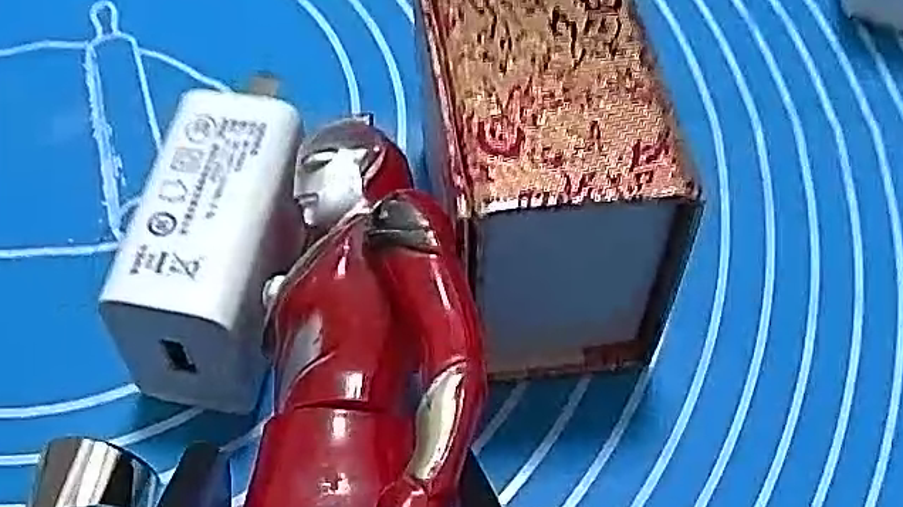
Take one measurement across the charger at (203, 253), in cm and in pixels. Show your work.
Real size ≈ 5.6 cm
Opposite edges: (164, 400), (247, 92)
Size in pixels = sqrt((247 - 164)^2 + (400 - 92)^2) = 319 px
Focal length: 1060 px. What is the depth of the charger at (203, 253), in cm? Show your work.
Distance = focal length * real size / size in pixels = 1060 * 5.6 / 319 = 18.6 cm
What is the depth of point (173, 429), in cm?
18.8
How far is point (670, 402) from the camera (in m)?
0.184
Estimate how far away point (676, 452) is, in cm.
17.8
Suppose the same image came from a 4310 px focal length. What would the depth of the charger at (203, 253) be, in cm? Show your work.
Distance = focal length * real size / size in pixels = 4310 * 5.6 / 319 = 75.7 cm
